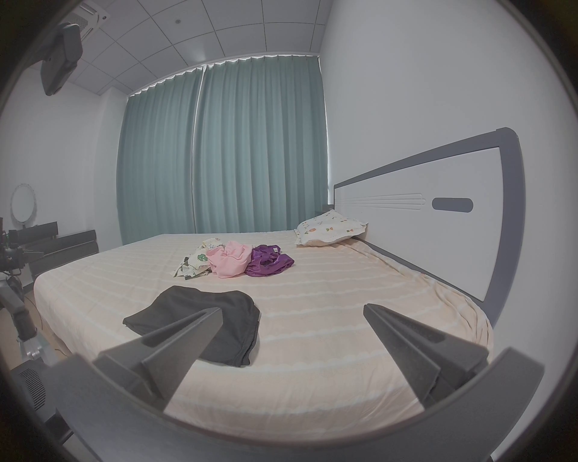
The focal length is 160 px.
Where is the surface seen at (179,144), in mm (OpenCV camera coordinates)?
(-1479, -1175, 1674)

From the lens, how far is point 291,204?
1.906 m

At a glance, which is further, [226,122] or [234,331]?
[226,122]

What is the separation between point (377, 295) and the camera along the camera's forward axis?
402 millimetres

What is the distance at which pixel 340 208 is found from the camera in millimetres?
1358

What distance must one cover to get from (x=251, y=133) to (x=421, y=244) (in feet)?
6.574

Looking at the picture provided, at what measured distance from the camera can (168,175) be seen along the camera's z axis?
1.741 m

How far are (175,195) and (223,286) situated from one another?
1.963 meters

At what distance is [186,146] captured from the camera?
5.528ft

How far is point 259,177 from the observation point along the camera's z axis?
1816 millimetres

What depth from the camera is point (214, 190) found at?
5.965 feet

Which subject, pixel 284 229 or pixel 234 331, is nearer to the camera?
pixel 234 331

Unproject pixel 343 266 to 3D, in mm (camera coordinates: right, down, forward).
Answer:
(234, 152, 638)

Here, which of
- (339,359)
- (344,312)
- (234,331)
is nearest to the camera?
(339,359)

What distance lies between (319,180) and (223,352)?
1.902 metres

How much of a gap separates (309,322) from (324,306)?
76mm

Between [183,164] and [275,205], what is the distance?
135.7 centimetres

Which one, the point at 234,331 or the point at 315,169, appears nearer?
the point at 234,331

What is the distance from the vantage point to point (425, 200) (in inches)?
17.14

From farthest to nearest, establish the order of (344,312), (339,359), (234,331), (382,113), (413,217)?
(382,113)
(413,217)
(344,312)
(234,331)
(339,359)

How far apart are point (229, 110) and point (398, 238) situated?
226.9 cm

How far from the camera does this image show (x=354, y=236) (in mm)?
1015

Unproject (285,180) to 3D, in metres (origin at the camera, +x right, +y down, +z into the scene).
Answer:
(-0.032, -0.622, 1.839)
